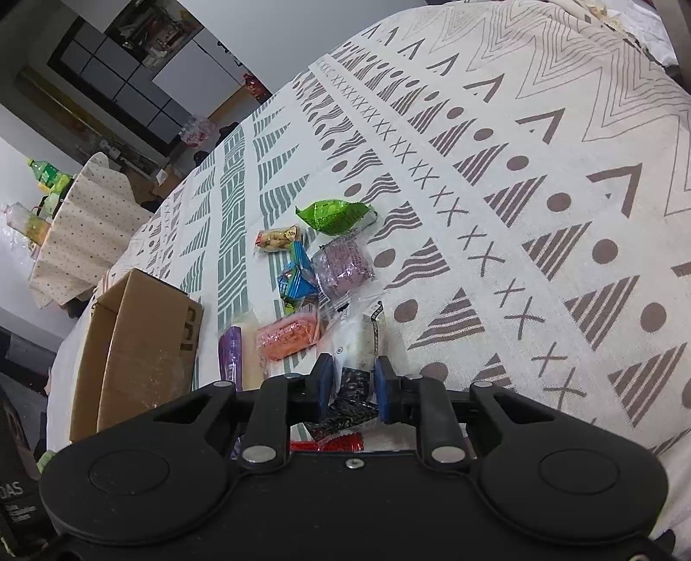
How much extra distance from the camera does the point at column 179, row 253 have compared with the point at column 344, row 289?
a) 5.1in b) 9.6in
b)

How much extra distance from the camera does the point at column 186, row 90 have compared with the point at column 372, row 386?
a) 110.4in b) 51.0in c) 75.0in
c)

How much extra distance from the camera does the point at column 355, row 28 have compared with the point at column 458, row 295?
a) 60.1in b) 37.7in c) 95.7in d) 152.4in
b)

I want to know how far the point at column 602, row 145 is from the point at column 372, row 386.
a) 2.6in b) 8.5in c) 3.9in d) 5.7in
b)

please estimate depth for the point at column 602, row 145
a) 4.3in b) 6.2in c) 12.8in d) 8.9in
b)

